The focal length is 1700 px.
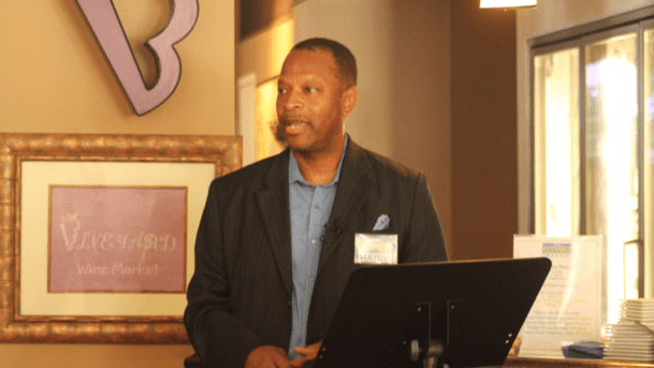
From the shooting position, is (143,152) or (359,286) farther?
(143,152)

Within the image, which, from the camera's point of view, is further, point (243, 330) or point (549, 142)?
point (549, 142)

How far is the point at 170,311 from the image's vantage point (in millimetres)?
5374

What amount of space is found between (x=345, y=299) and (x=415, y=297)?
0.20 metres

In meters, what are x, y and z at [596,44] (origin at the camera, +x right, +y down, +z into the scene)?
(1.78, -0.92, 11.23)

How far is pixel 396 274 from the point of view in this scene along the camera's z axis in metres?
3.15

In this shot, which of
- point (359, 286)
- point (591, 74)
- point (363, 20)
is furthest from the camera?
point (363, 20)

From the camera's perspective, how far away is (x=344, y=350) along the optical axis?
3276mm

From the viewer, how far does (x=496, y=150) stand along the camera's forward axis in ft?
44.4

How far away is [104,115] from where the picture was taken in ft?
17.5

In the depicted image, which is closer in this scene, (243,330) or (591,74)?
(243,330)

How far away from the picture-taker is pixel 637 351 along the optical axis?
479 centimetres

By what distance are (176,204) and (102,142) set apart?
310 millimetres

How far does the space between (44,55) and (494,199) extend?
855 cm

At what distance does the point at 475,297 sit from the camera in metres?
3.43

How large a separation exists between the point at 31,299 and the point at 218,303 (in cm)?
136

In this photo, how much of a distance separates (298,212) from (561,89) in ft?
27.3

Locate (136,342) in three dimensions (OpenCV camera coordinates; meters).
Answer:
(-0.59, 0.50, 5.31)

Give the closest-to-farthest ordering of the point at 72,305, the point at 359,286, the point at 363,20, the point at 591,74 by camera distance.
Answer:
the point at 359,286
the point at 72,305
the point at 591,74
the point at 363,20

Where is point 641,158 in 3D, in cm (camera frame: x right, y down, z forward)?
(193, -16, 1041)

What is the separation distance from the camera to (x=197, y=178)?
5.37 meters

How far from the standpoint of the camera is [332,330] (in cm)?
321

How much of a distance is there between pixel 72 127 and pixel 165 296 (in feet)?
2.00
